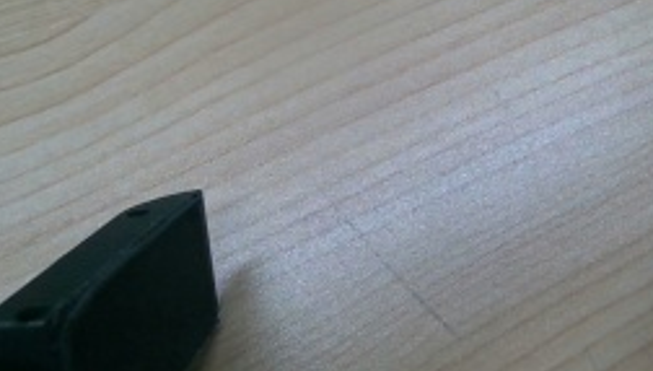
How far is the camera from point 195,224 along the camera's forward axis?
0.09 m

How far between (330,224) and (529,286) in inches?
1.50

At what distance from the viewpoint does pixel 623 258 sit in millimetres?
96

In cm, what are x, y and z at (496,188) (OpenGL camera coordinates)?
(3.3, -0.1, -10.5)

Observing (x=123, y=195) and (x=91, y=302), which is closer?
(x=91, y=302)

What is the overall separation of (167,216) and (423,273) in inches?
1.77

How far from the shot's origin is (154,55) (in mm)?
131

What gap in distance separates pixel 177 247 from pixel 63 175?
5.2cm

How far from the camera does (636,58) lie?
0.12m

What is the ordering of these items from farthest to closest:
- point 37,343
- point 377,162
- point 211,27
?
point 211,27 → point 377,162 → point 37,343

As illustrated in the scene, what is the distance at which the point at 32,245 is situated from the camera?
113 millimetres

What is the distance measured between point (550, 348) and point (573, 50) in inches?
2.59

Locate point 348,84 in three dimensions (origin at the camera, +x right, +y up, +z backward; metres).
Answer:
(0.005, 0.022, -0.121)

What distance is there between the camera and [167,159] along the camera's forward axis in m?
0.12

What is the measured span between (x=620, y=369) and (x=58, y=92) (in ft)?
0.41

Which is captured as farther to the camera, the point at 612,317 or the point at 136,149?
the point at 136,149

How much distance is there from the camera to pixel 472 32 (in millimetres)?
123

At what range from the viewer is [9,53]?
0.14 metres

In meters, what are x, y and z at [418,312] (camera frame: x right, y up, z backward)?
(0.016, -0.022, -0.097)

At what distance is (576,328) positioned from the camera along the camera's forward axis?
91 millimetres

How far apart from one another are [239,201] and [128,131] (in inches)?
1.17

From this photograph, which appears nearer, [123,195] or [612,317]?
[612,317]

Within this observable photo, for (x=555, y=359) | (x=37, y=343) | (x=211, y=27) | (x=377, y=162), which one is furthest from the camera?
(x=211, y=27)
